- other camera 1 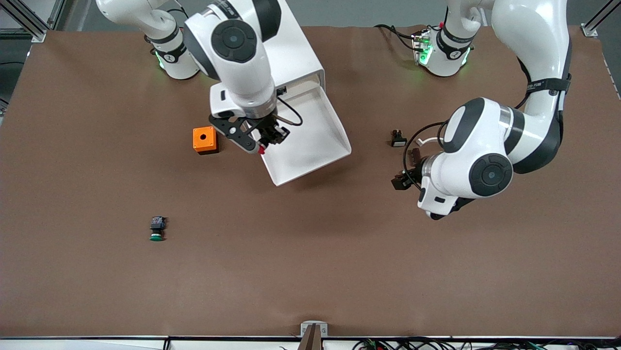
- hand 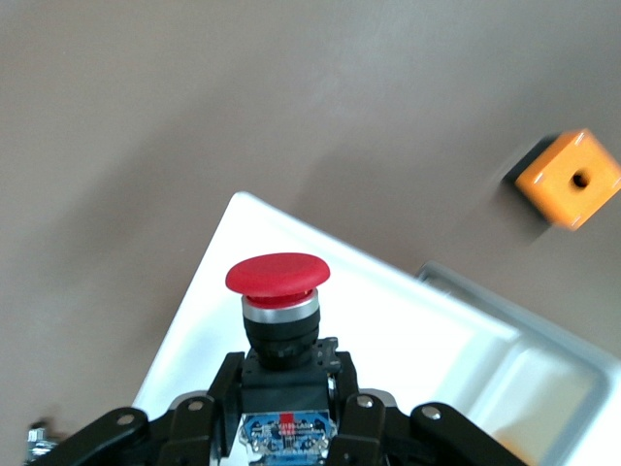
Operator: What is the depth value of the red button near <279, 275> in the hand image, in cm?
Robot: 13.8 centimeters
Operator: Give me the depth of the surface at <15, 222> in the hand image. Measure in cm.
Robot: 45.4 centimeters
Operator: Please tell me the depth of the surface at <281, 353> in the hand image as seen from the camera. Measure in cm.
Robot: 13.7 centimeters
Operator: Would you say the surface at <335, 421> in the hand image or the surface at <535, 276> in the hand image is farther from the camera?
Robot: the surface at <535, 276> in the hand image
